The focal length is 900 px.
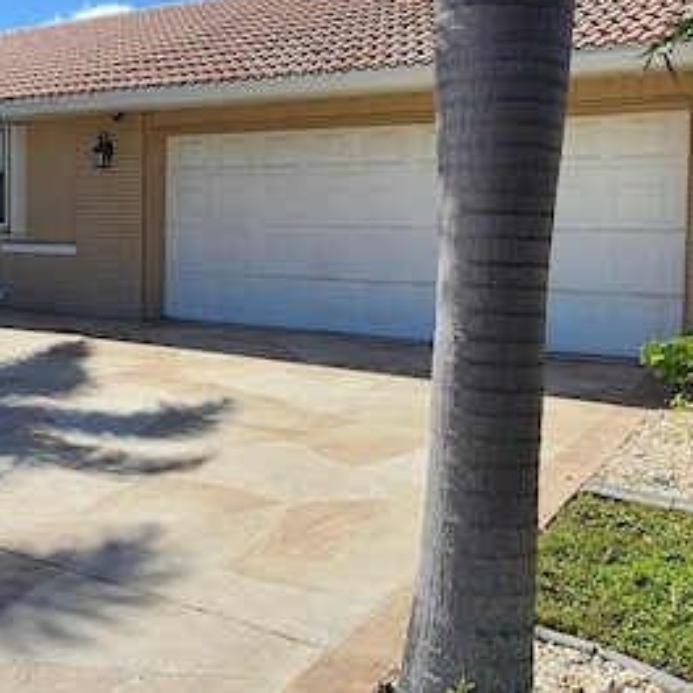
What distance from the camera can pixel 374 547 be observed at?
4.92m

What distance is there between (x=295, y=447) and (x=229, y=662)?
10.1 ft

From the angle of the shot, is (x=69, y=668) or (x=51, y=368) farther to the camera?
(x=51, y=368)

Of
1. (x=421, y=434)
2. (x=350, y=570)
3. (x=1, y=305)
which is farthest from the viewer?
(x=1, y=305)

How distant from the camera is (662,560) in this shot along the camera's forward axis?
493 centimetres

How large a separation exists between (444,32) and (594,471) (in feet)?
14.6

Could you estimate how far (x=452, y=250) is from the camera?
2.54 m

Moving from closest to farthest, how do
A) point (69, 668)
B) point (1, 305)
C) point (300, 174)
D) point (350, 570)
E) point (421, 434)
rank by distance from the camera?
point (69, 668)
point (350, 570)
point (421, 434)
point (300, 174)
point (1, 305)

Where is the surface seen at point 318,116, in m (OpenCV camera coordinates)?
(-0.37, -2.99, 11.50)

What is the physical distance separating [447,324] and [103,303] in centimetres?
1146

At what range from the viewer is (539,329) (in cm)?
256

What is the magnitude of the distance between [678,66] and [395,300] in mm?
4141

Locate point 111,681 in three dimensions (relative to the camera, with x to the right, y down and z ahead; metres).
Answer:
(-0.89, 1.24, 3.45)

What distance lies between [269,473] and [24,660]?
2.63 metres

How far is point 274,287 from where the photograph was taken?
12263 mm

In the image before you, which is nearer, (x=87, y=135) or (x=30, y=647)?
(x=30, y=647)

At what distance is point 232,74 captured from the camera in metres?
11.1

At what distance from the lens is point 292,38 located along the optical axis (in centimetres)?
1204

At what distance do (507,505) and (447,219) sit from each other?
0.81 m

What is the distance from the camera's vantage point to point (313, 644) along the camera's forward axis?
150 inches

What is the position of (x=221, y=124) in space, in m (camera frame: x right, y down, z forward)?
(-1.74, -3.10, 12.22)

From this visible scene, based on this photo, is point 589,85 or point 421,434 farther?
point 589,85

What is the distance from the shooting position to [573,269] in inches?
406
